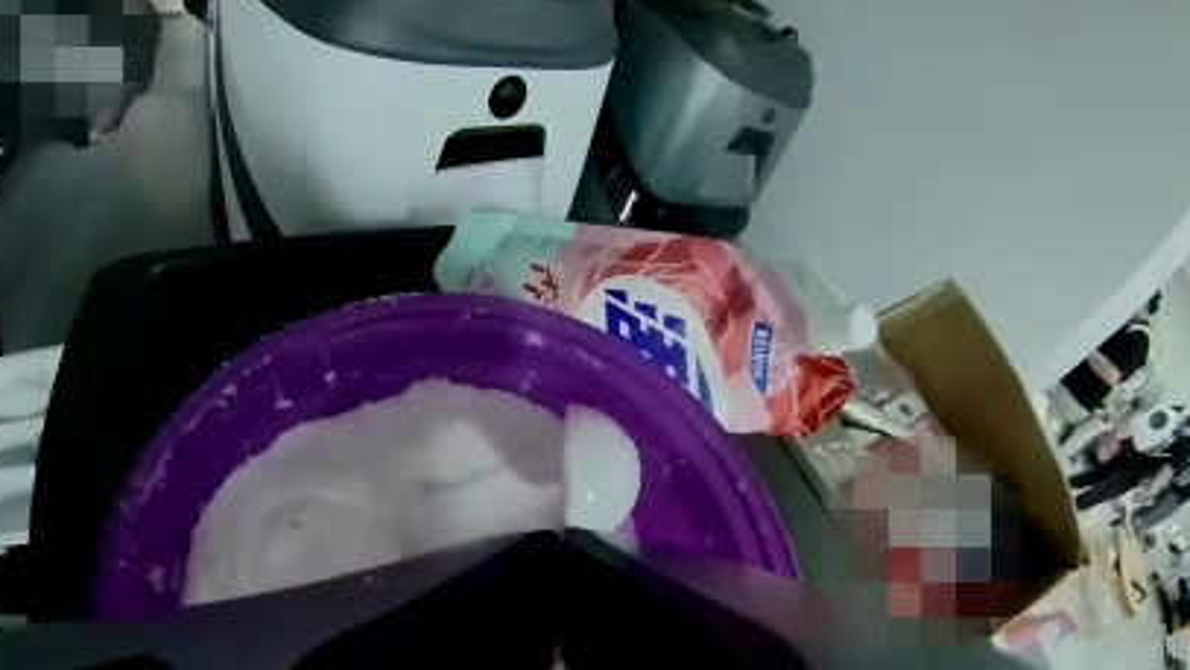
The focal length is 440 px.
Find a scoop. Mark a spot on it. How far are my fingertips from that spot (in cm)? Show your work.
Where the fingertips would meet: at (531, 523), depth ≈ 10.7 cm
Scoop: at (600, 457), depth ≈ 13.2 cm
Ahead = object depth - fingertip depth = 13.2 - 10.7 = 2.5 cm
Right of the fingertips ≈ 2.0 cm
Down from the fingertips ≈ -0.9 cm
Total distance = √(ahead² + right² + down²) = √(2.5² + 2.0² + (-0.9)²) = 3.3 cm
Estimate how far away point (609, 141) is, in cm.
94.3
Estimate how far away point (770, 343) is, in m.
0.23
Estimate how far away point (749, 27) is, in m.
0.75
